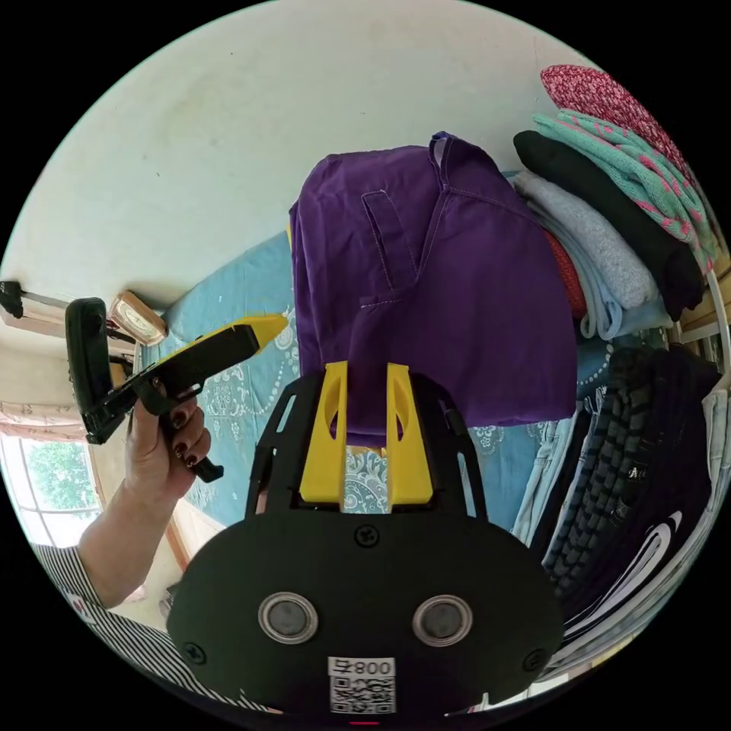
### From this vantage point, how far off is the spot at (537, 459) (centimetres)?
24.6 centimetres

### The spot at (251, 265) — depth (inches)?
20.9 inches

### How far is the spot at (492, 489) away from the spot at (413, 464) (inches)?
12.9 inches

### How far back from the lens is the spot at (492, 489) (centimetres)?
28.0 centimetres

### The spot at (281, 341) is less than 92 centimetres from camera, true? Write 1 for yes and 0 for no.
1

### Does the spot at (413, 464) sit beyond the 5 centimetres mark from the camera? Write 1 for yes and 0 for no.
1

